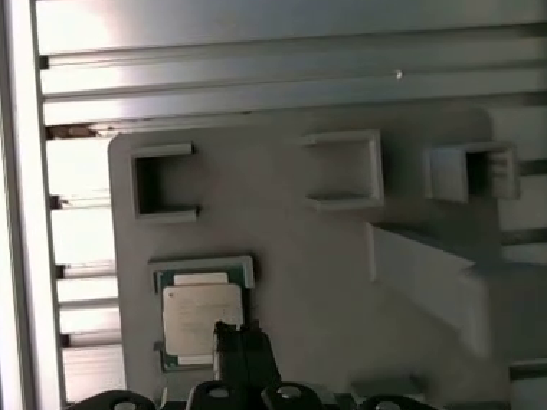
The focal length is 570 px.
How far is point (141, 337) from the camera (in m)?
0.32
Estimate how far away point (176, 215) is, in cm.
28.2
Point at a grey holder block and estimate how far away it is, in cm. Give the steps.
Location: (464, 171)
Edge pixels: (426, 176), (515, 168)
Size in the image = sqrt((515 - 426)^2 + (176 - 168)^2) = 89 px
Physical size ≈ 4.6 cm
Distance = focal length * physical size / size in the image = 570 * 4.6 / 89 = 29.5 cm
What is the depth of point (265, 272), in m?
0.32
